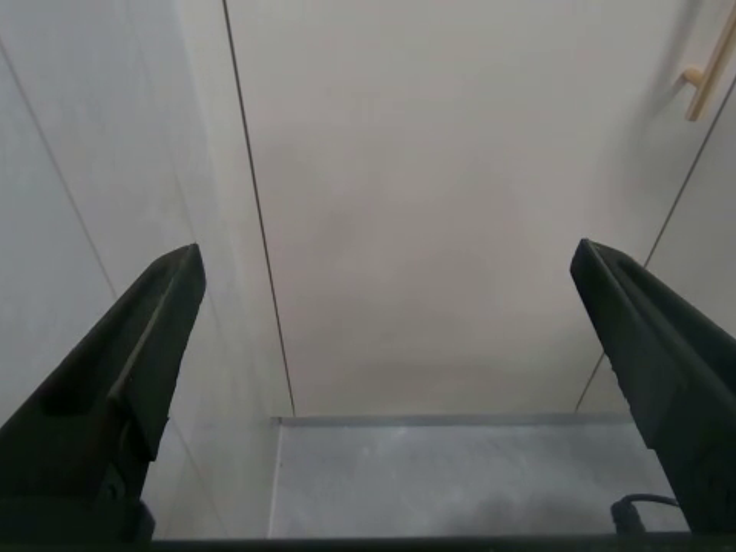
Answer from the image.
Prompt: Range to the point at x=678, y=34, in centimetres?
Response: About 42.0 cm.

Prompt: how far is the point at x=204, y=408 from the point at x=278, y=48 in real life
Answer in centimetres.
Response: About 31.9 cm.

Prompt: The point at x=520, y=124 — depth, in centimetres?
Response: About 47.2 cm.

Prompt: At what distance from the camera does the point at x=9, y=98 appear, in centimetres?
Response: About 19.6 cm.

Prompt: depth check: the point at x=324, y=407 vs the point at x=278, y=48, which is farther
Response: The point at x=324, y=407.

Prompt: How far does the camera sit from the point at x=204, y=408, in centimetres?
Response: About 43.6 cm.

Prompt: What distance separates the point at x=206, y=25 from the camera, in centimetres?
Response: About 40.4 cm.

Prompt: how far is it the point at x=206, y=25 to the point at x=678, y=34
Answer in centimetres.
Response: About 39.3 cm.

